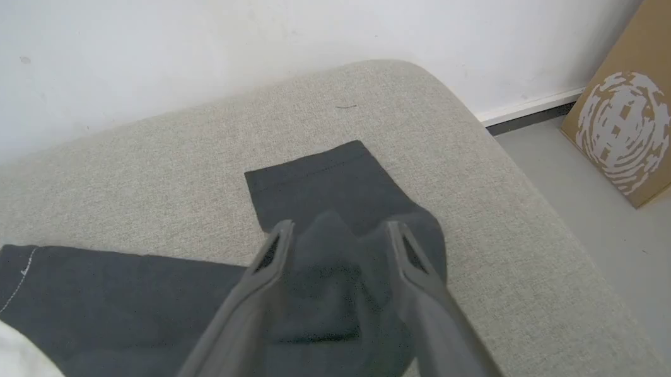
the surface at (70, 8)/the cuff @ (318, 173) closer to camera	The cuff @ (318, 173)
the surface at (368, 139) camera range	28 cm
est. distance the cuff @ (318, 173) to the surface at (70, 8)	33 cm
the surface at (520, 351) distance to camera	18 cm
